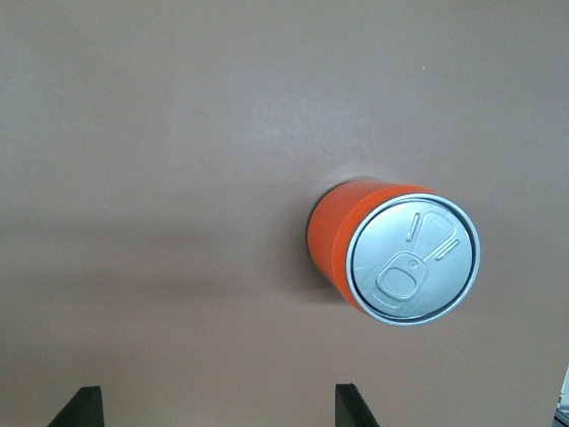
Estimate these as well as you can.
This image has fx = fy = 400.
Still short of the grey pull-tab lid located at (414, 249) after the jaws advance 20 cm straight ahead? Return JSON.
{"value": true}
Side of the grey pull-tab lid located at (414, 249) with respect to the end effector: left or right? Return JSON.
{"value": "right"}
